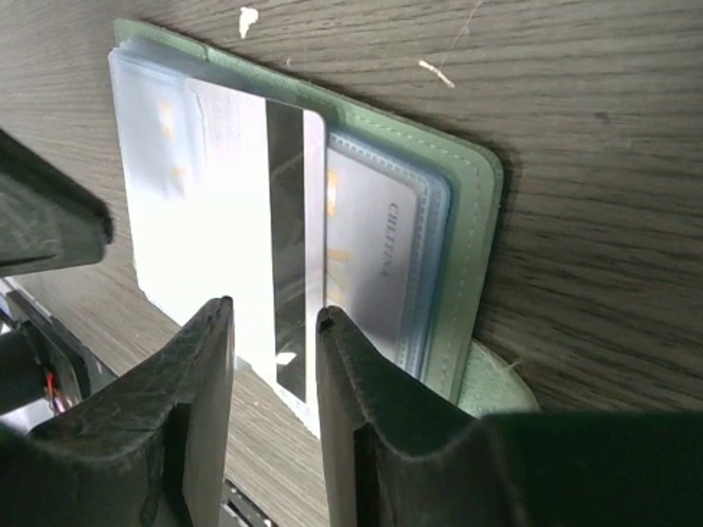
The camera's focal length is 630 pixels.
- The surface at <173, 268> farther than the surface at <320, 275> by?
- Around 0.052 metres deeper.
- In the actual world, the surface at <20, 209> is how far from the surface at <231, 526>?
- Approximately 0.197 metres.
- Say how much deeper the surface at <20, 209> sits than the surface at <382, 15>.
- Depth difference is 0.037 metres.
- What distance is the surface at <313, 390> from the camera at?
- Approximately 0.172 metres.
